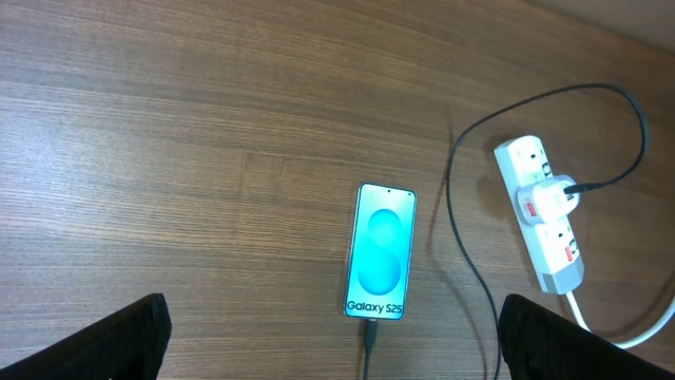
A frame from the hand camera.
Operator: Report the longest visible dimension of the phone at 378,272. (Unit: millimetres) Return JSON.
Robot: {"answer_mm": 145}
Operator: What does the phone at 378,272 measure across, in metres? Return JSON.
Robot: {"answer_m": 0.069}
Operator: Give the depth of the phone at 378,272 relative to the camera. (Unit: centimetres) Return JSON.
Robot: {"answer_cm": 37.7}
